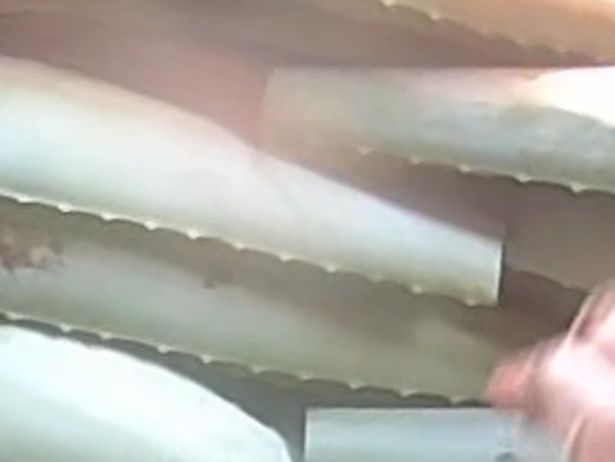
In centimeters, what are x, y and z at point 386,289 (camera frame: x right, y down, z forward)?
(3.6, 2.6, 60.2)

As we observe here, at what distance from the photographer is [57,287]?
585mm

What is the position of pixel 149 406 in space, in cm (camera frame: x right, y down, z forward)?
(-6.8, 7.6, 57.7)

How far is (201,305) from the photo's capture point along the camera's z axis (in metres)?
0.59

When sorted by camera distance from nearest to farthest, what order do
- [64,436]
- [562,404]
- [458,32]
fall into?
[562,404]
[64,436]
[458,32]

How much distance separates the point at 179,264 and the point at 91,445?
0.09 m

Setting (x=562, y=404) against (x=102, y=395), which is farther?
(x=102, y=395)

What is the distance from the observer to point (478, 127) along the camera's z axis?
59.3cm

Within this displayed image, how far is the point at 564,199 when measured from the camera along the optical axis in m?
0.60

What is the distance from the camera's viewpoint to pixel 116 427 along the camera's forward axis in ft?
1.85

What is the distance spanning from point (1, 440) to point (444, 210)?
0.21m

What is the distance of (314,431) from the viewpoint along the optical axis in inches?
23.59

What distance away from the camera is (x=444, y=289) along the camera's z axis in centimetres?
58.6

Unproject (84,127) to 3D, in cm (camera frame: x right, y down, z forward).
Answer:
(-9.8, -4.6, 58.8)

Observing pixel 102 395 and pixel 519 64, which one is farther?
pixel 519 64

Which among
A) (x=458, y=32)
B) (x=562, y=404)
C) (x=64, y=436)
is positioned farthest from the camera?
(x=458, y=32)

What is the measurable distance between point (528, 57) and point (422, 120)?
7.0 centimetres

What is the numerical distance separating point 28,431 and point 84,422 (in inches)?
0.94

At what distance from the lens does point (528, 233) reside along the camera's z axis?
0.61m

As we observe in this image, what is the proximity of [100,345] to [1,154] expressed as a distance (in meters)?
0.09

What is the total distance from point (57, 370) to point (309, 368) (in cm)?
11.2

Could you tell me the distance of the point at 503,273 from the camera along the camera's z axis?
595 millimetres
